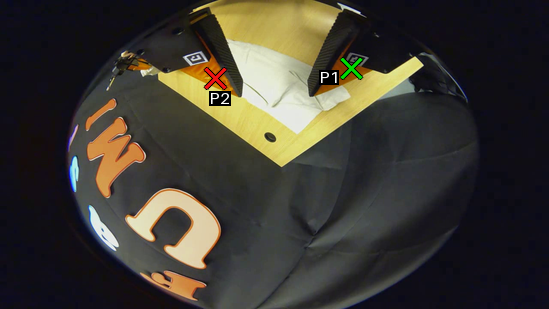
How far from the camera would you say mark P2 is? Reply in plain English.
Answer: About 4 in.
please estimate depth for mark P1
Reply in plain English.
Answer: 3 in or so.
